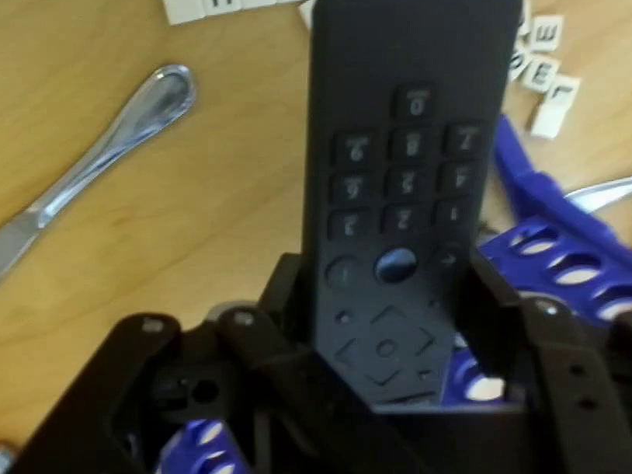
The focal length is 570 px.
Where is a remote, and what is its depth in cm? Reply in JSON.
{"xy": [414, 59], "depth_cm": 11.8}
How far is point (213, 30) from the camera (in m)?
0.302
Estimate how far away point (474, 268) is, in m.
0.149
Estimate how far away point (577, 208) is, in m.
0.318
